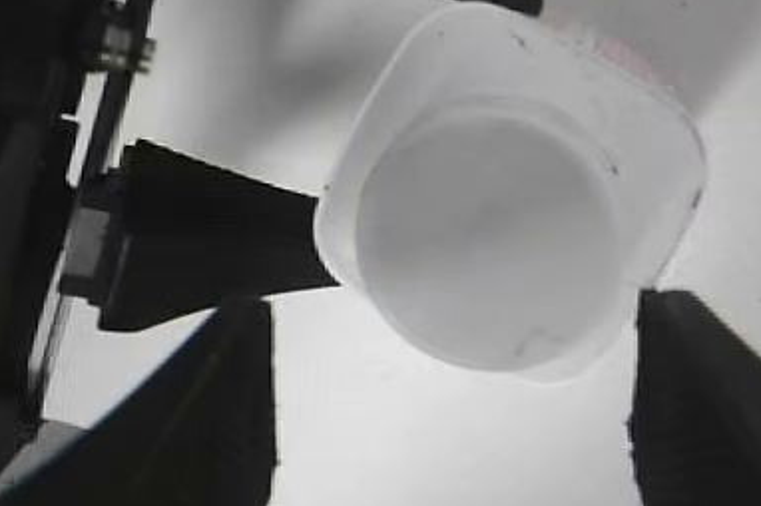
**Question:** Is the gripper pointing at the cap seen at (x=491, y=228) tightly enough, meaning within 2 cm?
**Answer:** Yep

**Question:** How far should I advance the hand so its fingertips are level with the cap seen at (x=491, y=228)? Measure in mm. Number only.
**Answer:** 21

